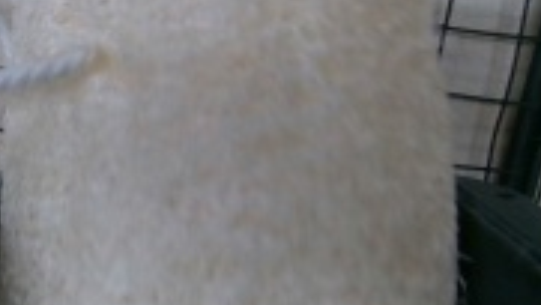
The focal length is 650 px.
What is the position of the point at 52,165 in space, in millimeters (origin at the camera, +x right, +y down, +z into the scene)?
(-24, 1, 70)

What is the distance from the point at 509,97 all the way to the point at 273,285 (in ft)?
0.28

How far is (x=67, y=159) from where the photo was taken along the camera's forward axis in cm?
7.0

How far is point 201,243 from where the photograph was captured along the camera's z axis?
0.223 ft

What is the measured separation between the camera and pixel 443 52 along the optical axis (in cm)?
13.3

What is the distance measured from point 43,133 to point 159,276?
21 mm

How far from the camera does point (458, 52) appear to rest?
133mm

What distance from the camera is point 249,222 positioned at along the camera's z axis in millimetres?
69

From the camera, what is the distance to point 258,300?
68 mm

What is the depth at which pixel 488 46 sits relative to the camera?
0.436 feet

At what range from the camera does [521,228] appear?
8.3cm

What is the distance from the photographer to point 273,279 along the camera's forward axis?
0.224 ft

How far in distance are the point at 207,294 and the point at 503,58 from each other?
3.51 inches

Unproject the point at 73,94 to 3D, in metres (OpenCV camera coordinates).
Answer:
(-0.022, -0.006, 0.070)

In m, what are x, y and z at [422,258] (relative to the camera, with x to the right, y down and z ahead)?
(0.016, 0.012, 0.074)
